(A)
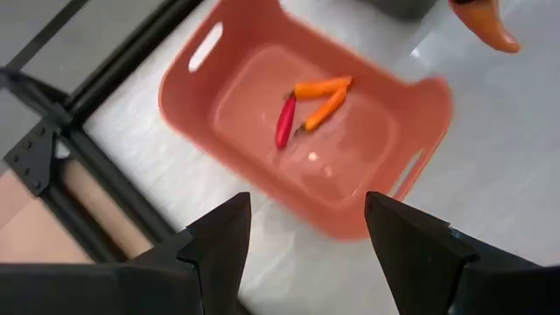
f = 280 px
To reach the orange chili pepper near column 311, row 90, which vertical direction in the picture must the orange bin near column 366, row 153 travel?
Up
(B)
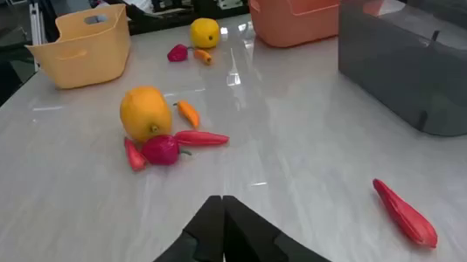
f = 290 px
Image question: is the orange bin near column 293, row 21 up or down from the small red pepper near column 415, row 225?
Up
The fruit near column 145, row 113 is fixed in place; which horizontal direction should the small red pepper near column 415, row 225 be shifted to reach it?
Left
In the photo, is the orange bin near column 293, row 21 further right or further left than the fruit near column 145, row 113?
Right
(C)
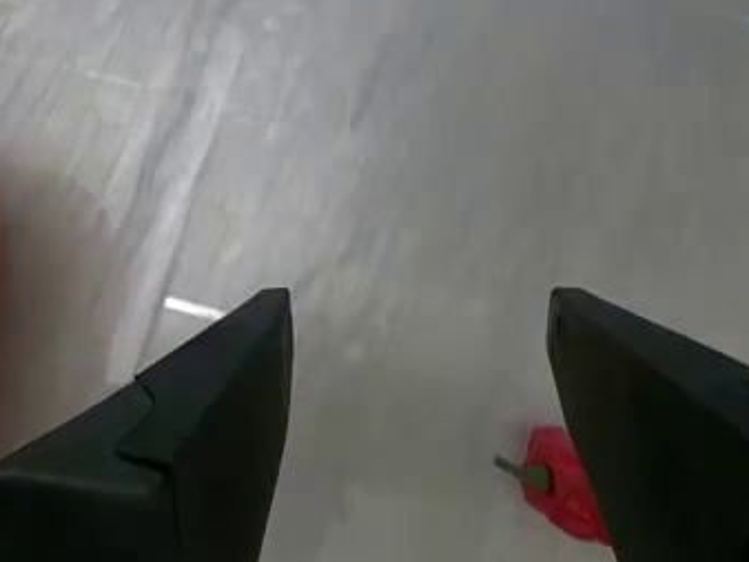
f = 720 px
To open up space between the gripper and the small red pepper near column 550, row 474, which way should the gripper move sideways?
Left
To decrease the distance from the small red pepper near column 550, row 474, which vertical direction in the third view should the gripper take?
Down
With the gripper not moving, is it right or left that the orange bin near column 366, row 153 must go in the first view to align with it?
Left
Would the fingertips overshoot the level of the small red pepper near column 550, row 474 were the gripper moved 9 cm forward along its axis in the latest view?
Yes
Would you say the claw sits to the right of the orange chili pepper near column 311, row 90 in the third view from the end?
No
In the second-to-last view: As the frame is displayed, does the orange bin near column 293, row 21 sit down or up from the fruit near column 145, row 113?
Up
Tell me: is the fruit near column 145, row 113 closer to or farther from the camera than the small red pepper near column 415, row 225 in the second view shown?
Farther
